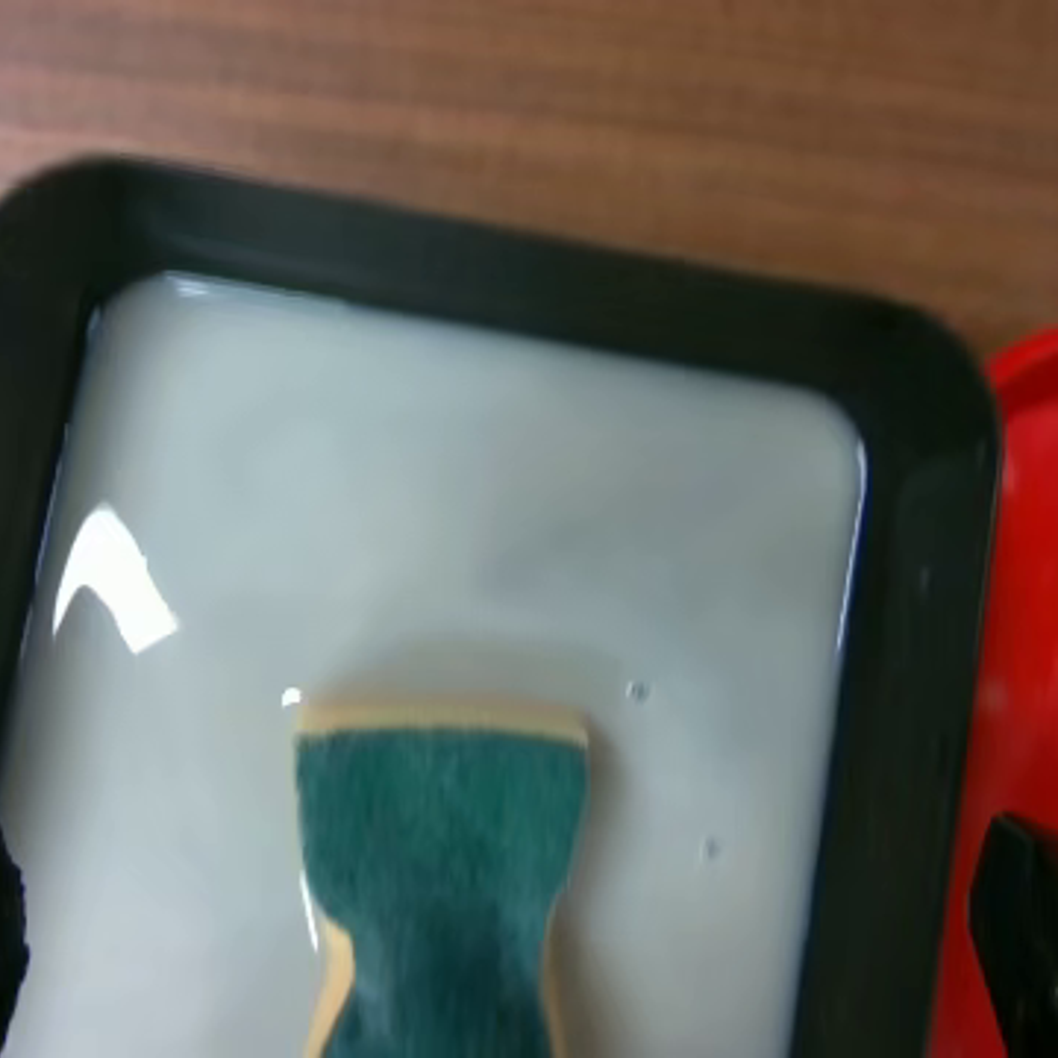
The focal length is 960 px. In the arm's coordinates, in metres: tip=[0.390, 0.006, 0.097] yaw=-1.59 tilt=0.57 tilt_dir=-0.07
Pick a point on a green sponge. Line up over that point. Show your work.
Green sponge: pixel (442, 783)
Spot straight below the gripper: (476, 763)
Offset right in the picture ≈ -0.006 m
Offset up in the picture ≈ -0.004 m
Picture right, in the arm's axes = (cos(yaw), sin(yaw)) = (cos(-1.59), sin(-1.59)) = (-0.019, -1.000)
Picture up, in the arm's axes = (-sin(yaw), cos(yaw)) = (1.000, -0.019)
Move = offset right * picture right + offset up * picture up = -0.006 * (-0.019, -1.000) + (-0.004) * (1.000, -0.019) = (-0.004, 0.006) m
Goal = tip + move = (0.390, 0.006) + (-0.004, 0.006) = (0.386, 0.012) m
Distance to move = sqrt((-0.004)^2 + 0.006^2) = 0.007 m
Lined up before moving (within 0.02 m)? 0.007 < 0.02, so yes
